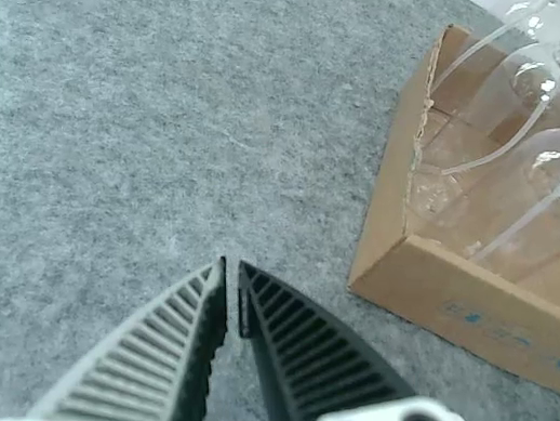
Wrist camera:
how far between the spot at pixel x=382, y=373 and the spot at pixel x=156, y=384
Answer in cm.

about 4.1 cm

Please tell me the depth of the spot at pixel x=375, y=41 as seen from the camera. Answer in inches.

about 12.1 in

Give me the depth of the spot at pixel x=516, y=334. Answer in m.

about 0.198 m

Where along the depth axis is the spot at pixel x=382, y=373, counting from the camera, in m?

about 0.088 m

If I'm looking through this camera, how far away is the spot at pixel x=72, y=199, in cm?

about 19.5 cm

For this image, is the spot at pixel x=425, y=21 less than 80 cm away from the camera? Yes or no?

yes

